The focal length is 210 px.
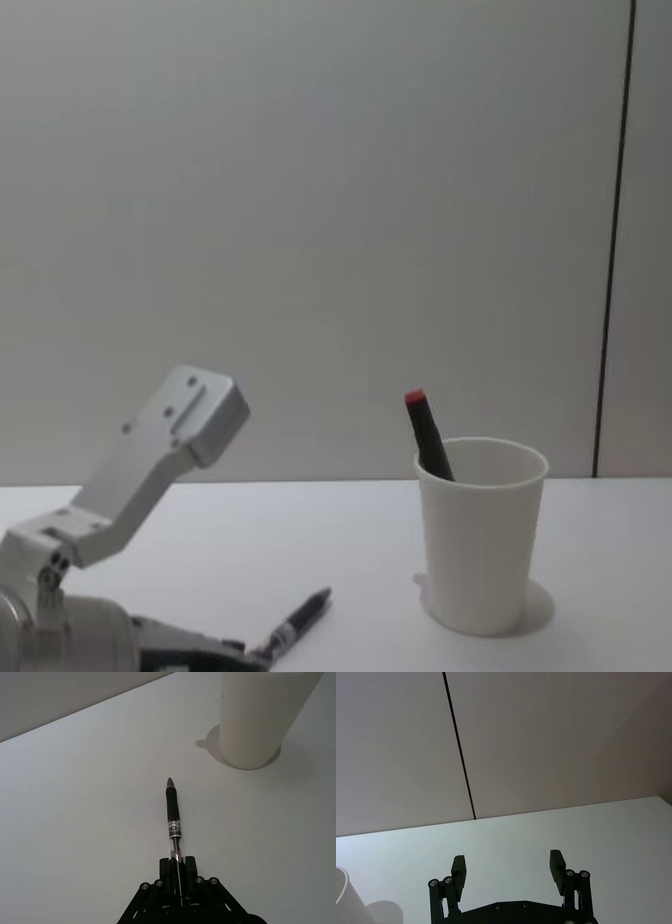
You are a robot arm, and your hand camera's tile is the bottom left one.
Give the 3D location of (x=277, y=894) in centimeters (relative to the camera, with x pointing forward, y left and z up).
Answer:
(17.6, -9.3, -8.5)

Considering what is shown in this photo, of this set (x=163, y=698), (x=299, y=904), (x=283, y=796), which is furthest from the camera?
(x=163, y=698)

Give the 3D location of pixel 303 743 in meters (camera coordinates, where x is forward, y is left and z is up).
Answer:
(0.265, -0.174, 0.067)

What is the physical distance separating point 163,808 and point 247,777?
0.341 ft

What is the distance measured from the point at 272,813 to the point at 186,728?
6.20 inches

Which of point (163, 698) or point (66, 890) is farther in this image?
point (163, 698)

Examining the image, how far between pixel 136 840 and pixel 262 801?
0.457 ft

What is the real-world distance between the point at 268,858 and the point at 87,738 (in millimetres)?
264

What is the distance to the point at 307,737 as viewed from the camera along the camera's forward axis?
0.887 feet

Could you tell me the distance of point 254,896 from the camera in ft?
0.570

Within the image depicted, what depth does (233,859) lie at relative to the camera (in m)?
0.190

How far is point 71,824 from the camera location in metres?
0.211

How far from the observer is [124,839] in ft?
0.661

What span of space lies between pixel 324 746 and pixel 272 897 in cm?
20.4

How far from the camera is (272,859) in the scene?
0.190 m

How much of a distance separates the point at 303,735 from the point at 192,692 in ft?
0.585

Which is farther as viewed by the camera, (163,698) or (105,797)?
(163,698)

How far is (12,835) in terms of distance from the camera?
0.205 metres

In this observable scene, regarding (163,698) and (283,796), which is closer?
(283,796)

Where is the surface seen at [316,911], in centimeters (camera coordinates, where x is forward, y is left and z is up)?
(17.0, -12.2, -9.7)

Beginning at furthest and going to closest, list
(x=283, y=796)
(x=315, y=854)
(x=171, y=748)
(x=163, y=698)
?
(x=163, y=698) → (x=171, y=748) → (x=283, y=796) → (x=315, y=854)

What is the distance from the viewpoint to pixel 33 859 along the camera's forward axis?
19.2 centimetres

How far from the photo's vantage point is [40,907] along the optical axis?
170 millimetres
